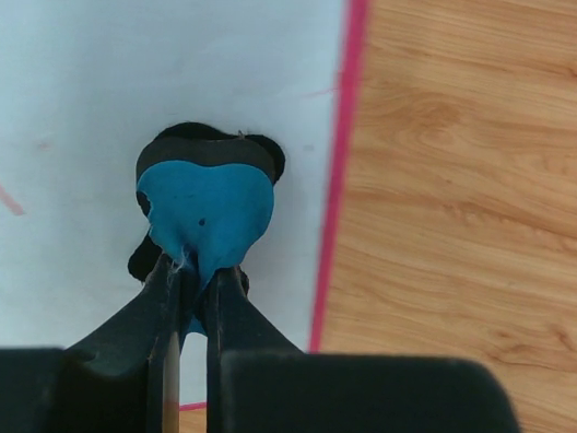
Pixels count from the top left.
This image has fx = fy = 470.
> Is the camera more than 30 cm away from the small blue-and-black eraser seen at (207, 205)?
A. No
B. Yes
A.
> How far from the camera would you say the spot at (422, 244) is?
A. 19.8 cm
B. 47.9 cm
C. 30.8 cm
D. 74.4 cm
C.
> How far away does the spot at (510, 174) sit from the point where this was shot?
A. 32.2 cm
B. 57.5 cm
A.
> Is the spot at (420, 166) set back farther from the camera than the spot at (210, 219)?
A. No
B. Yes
B.
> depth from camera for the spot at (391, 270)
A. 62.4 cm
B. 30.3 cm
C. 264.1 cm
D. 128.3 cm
B.
